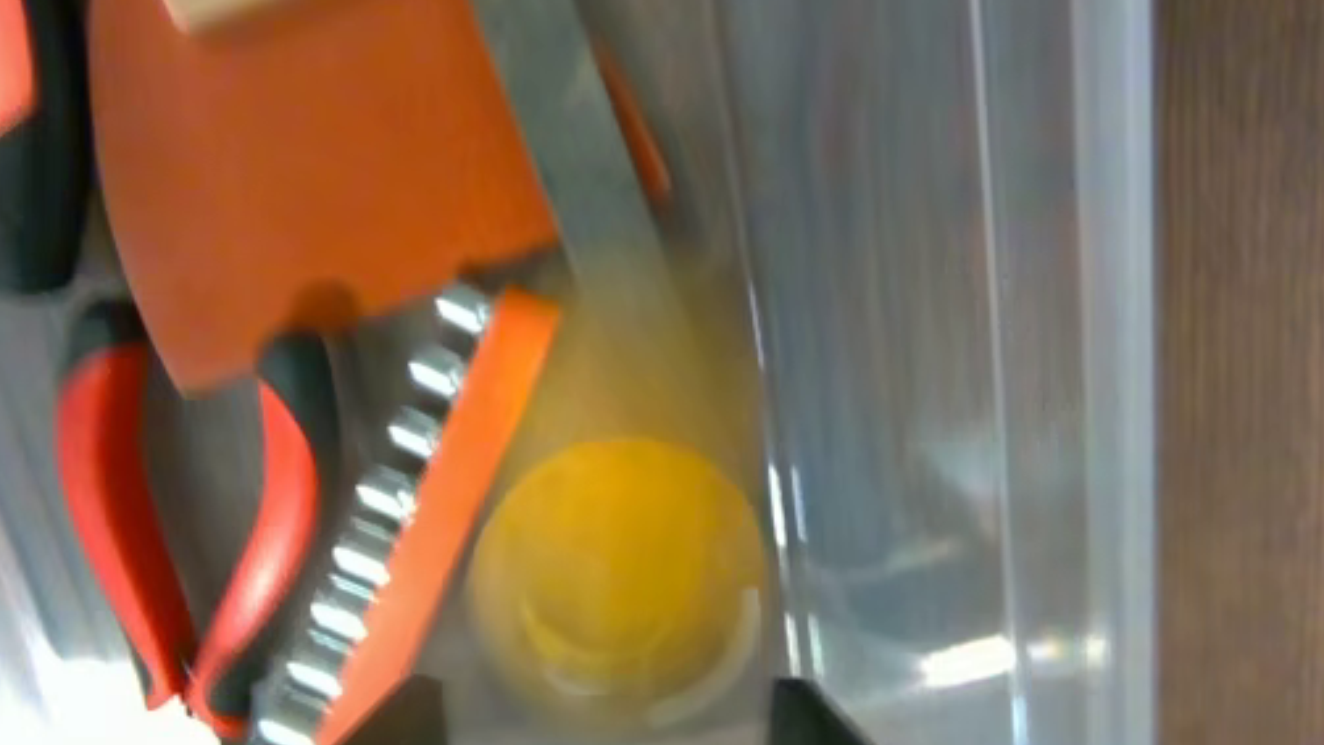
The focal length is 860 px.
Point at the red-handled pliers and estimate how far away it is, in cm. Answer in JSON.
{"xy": [209, 672], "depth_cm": 16.5}
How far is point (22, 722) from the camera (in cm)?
18.4
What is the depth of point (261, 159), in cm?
14.8
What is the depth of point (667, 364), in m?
0.171
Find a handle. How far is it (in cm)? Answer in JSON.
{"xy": [98, 409], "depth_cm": 15.4}
